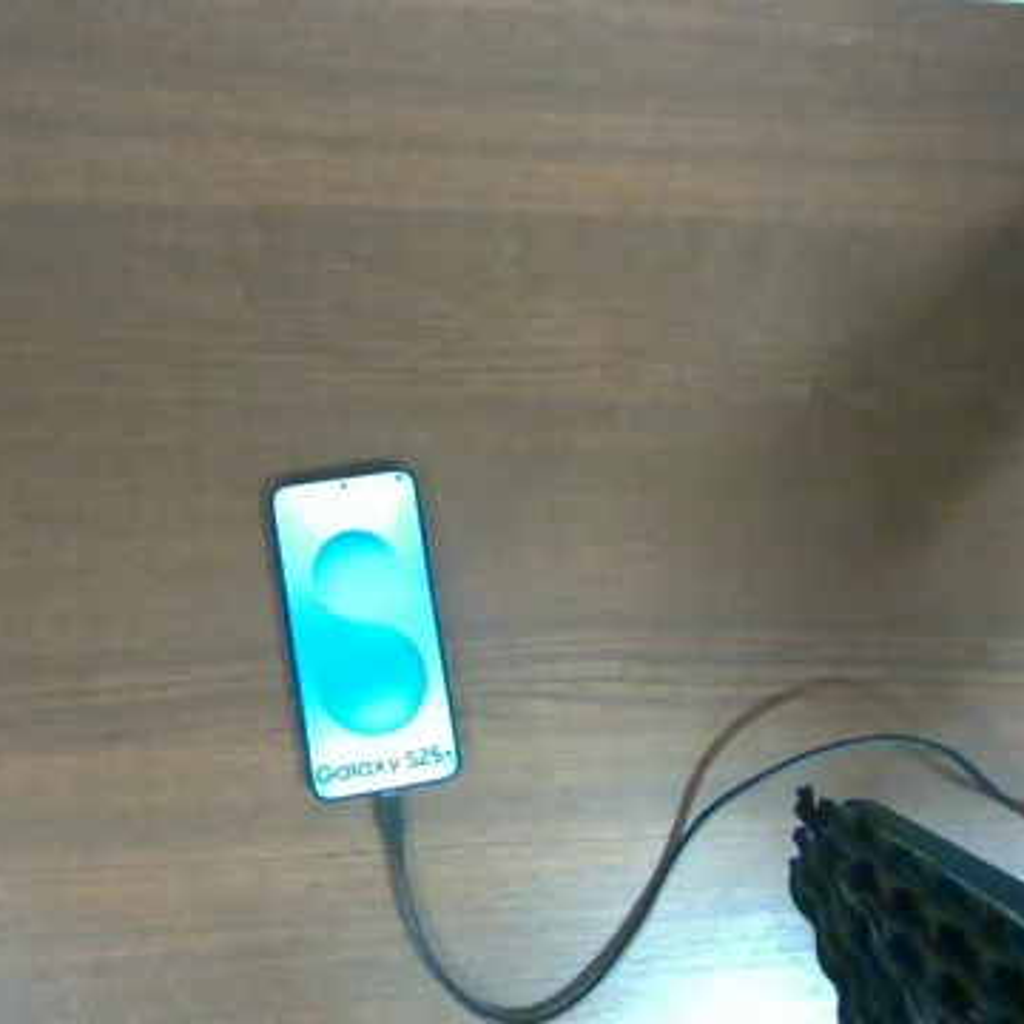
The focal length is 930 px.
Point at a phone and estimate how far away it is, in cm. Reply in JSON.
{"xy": [374, 692], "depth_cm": 46.0}
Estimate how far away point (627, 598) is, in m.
0.492
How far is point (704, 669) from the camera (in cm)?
49.3
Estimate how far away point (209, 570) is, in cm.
46.5
